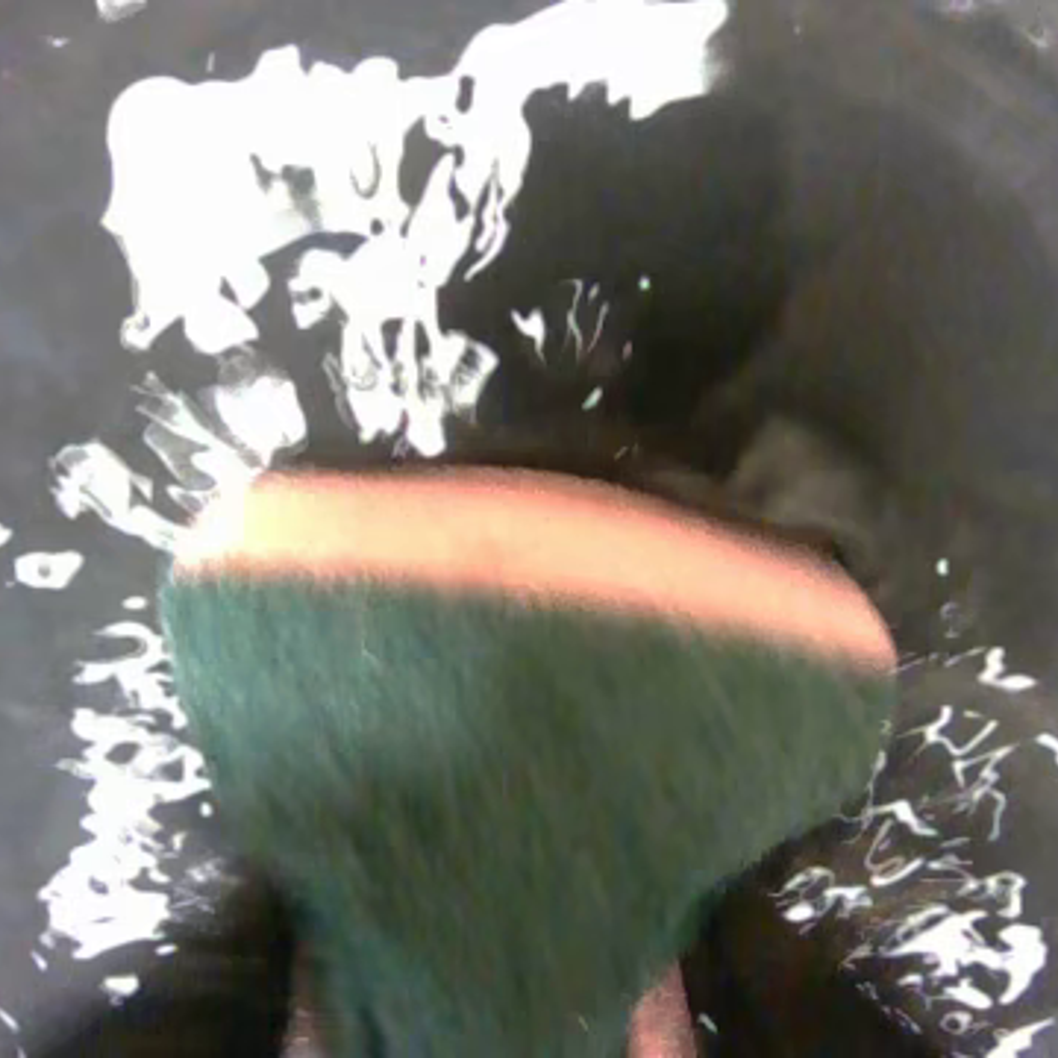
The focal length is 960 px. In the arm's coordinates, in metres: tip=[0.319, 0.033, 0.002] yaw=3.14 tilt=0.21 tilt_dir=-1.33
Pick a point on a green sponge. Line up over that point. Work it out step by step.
Green sponge: pixel (533, 739)
Spot straight below the gripper: (491, 875)
Gap right in the image ≈ 0.004 m
Gap up in the image ≈ 0.021 m
Image right, in the arm's axes = (cos(yaw), sin(yaw)) = (cos(3.14), sin(3.14)) = (-1.000, 0.002)
Image up, in the arm's axes = (-sin(yaw), cos(yaw)) = (-0.002, -1.000)
Move = gap right × image right + gap up × image up = 0.004 × (-1.000, 0.002) + 0.021 × (-0.002, -1.000) = (-0.004, -0.021) m
New position = tip + move = (0.319, 0.033) + (-0.004, -0.021) = (0.315, 0.012) m
Distance to move = √((-0.004)² + (-0.021)²) = 0.021 m
Already lined up (within 0.02 m)? 0.021 ≥ 0.02, so no
